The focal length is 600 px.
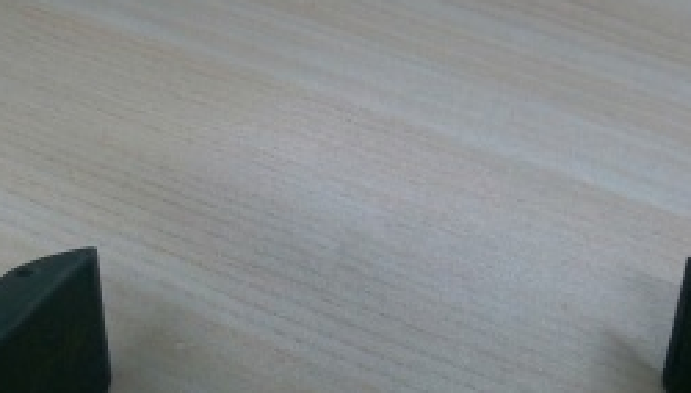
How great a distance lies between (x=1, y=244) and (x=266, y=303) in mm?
36

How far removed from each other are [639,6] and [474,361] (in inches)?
2.70

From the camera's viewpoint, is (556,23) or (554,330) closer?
(554,330)

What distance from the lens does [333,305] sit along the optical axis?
71 millimetres

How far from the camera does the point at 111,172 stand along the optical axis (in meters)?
0.08

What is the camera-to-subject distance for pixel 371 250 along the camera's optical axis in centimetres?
7.6

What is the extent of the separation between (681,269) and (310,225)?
4.7 cm

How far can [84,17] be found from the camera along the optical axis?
0.10m

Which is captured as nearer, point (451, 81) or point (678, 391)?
point (678, 391)

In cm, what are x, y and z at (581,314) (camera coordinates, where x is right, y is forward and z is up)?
(2.8, 7.2, -1.4)

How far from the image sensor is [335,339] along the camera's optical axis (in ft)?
0.23

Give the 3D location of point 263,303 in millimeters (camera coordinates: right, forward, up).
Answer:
(-10, 71, -13)

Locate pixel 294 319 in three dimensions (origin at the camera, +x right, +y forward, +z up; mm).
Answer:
(-6, 70, -15)

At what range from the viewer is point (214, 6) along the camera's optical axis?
9.8cm

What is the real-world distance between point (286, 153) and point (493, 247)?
0.100ft

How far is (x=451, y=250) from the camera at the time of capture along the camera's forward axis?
0.250ft

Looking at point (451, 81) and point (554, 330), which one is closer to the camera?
point (554, 330)

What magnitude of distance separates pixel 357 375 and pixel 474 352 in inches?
0.54

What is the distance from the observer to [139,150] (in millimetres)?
83

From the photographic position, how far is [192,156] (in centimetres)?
8.3

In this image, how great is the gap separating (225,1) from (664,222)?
2.89 inches
